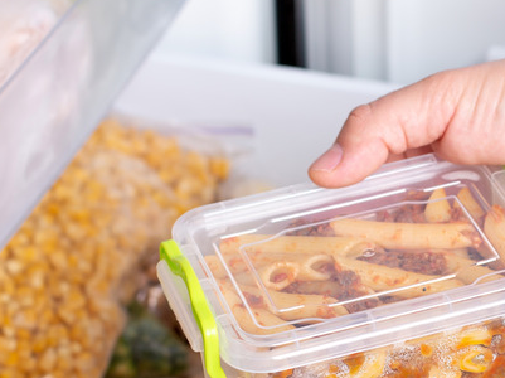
What would you say the width of the penne pasta at (409, 233) is?
About 1 cm
depth of the plastic food container at (373, 296)
About 54 cm
What length does the penne pasta at (409, 233) have?
About 6 cm
How far from the camera would you say the green plastic clip at (198, 313) is?
About 52 cm
